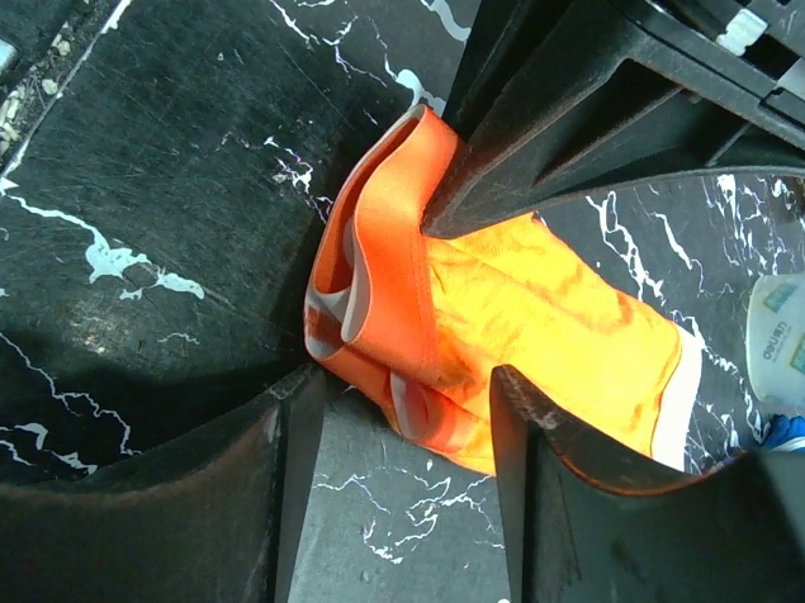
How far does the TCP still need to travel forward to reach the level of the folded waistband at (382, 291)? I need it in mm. Approx. 8 mm.
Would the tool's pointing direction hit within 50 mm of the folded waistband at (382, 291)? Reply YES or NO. YES.
